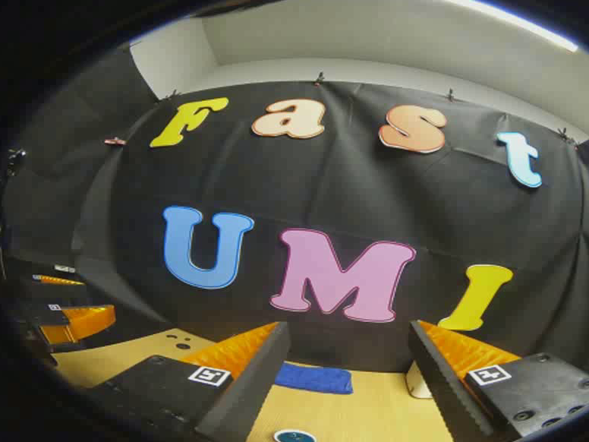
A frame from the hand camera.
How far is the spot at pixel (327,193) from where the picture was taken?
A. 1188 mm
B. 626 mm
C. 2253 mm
B.
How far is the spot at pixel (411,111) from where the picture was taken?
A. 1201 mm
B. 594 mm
B.
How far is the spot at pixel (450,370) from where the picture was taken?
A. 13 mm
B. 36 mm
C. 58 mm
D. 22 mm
C.
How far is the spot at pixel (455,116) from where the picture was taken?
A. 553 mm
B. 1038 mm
A.
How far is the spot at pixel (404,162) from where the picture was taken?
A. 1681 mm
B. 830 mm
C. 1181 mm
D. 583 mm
D.
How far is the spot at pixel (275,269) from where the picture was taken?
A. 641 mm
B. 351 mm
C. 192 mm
A.
